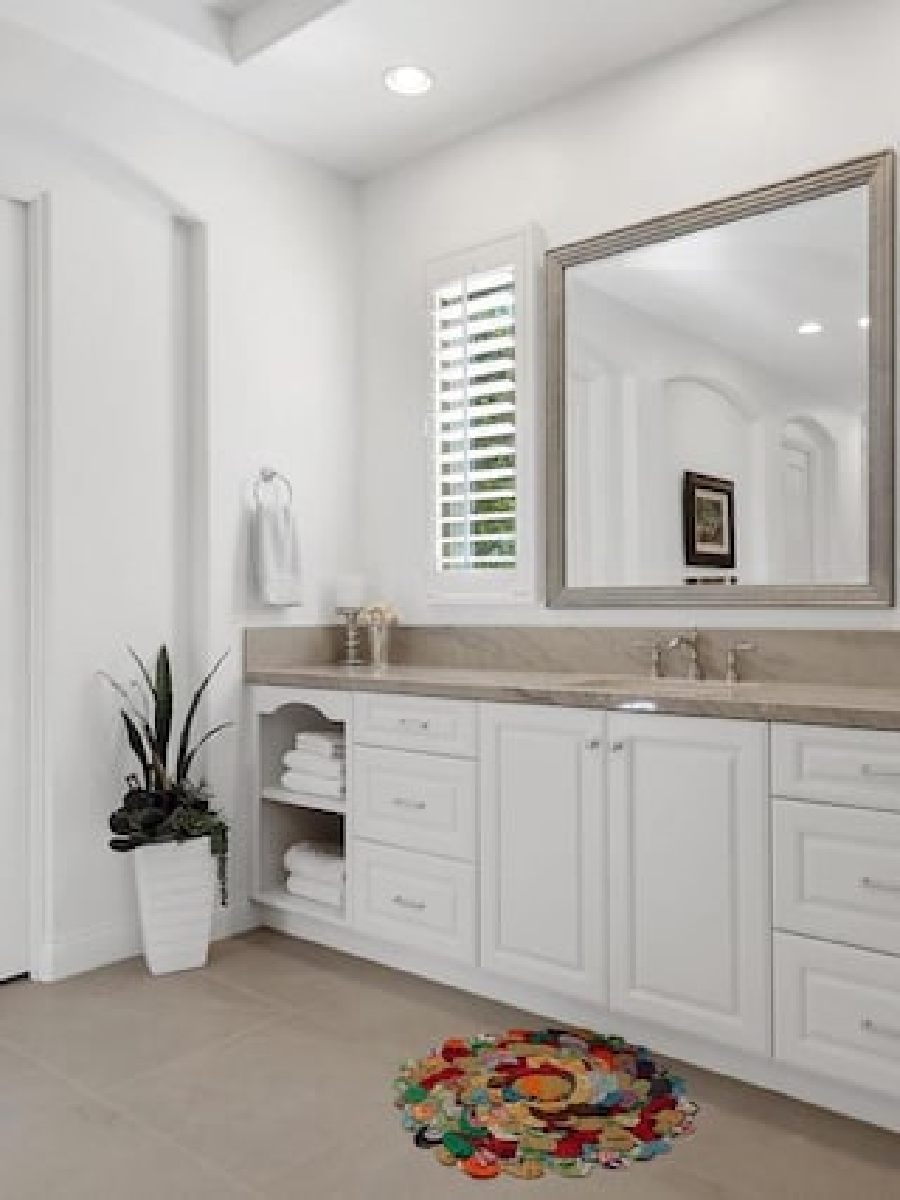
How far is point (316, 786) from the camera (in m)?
3.330
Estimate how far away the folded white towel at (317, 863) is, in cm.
337.1
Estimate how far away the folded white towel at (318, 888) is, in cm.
330.9
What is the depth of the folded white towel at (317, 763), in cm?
331.8
